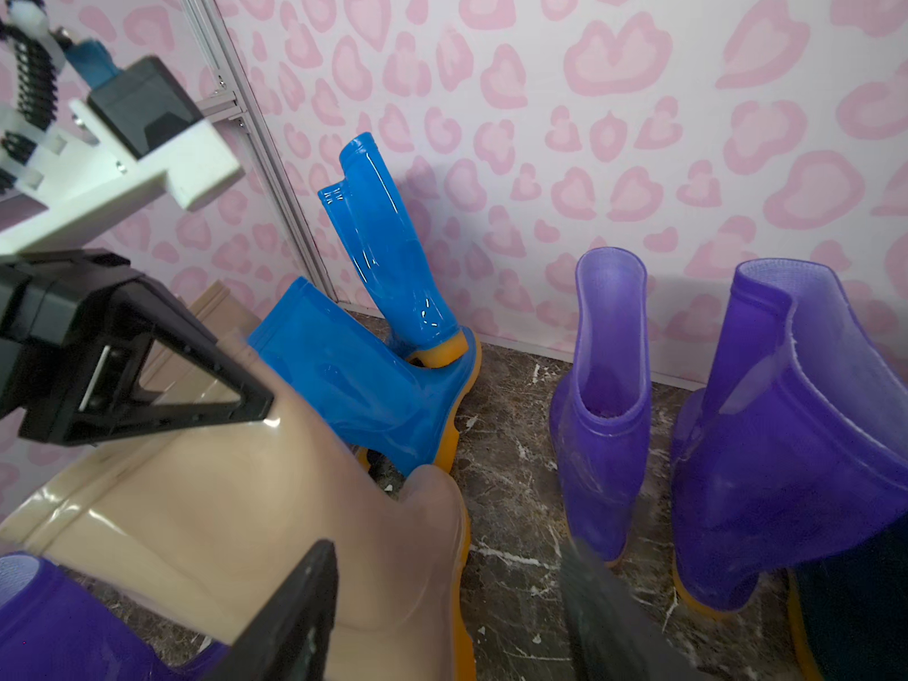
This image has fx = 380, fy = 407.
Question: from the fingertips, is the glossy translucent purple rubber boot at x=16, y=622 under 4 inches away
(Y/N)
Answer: N.

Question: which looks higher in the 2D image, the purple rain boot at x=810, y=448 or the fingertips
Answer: The purple rain boot at x=810, y=448.

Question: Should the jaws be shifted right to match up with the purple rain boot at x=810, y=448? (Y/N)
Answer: Y.

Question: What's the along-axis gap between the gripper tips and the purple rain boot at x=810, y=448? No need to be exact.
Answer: 9 centimetres.

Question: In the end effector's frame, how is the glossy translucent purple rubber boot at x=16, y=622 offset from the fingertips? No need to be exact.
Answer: Left 22 centimetres, down 12 centimetres, forward 5 centimetres.

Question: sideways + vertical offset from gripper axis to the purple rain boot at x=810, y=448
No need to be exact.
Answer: Right 18 centimetres, down 4 centimetres.

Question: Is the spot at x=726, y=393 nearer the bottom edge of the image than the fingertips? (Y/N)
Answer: N.

